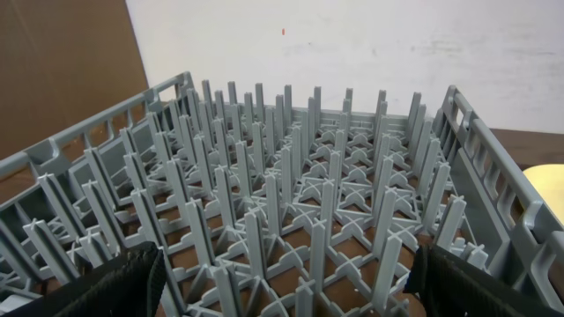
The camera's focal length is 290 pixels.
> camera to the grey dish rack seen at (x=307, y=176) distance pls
39.7 centimetres
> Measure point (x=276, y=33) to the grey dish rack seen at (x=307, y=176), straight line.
31.9 centimetres
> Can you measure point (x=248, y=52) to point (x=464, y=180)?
45.6 centimetres
